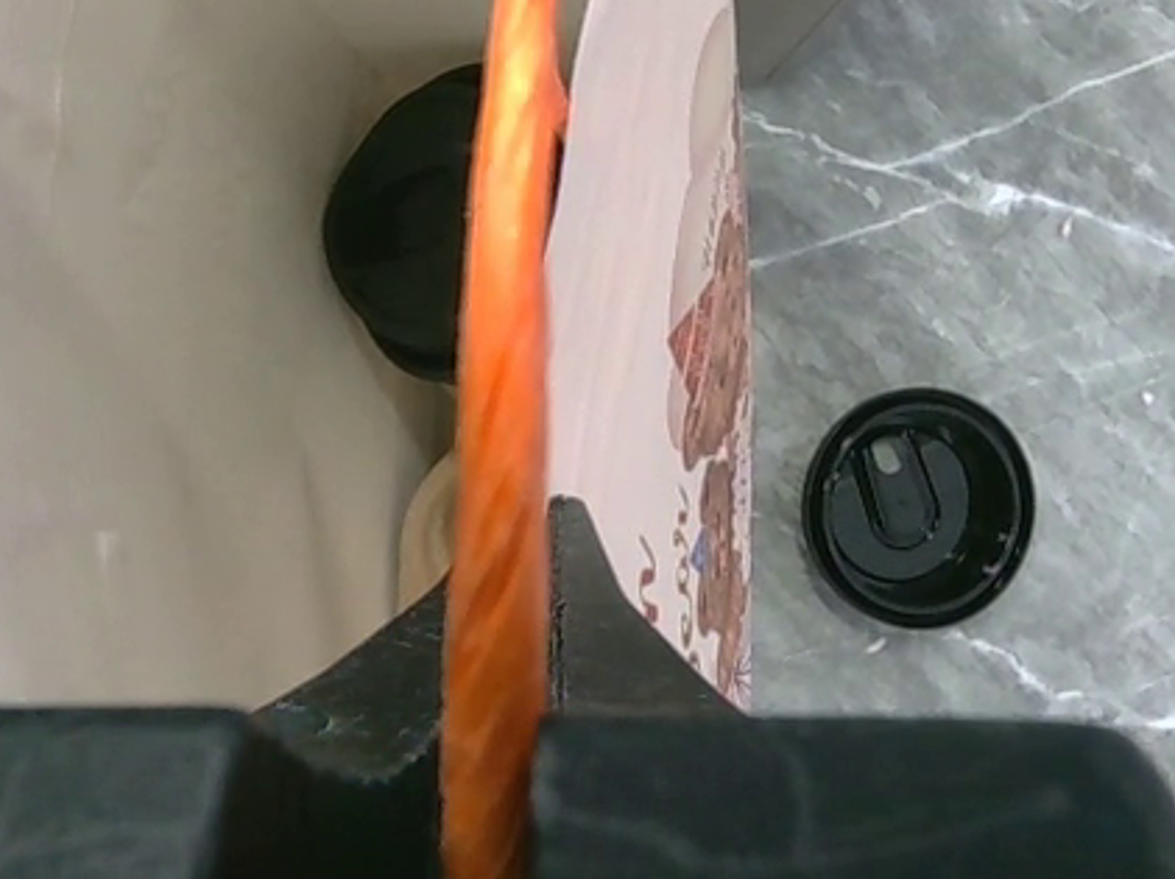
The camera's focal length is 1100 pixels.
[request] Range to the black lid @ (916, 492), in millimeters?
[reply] Around 423 mm.
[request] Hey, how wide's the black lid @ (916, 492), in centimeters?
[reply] Around 9 cm.
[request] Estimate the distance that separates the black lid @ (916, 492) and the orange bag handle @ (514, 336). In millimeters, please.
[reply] Around 382 mm.
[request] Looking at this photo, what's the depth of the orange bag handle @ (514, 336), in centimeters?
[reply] Around 7 cm.
